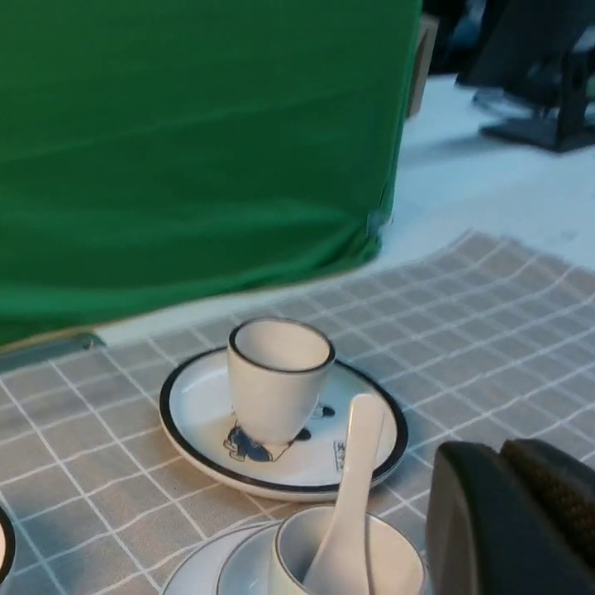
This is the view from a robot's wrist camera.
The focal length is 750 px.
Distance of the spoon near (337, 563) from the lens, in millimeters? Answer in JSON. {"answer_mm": 369}
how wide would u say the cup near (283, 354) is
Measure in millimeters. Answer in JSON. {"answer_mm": 68}
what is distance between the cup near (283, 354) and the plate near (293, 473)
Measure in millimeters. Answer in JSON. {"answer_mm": 88}
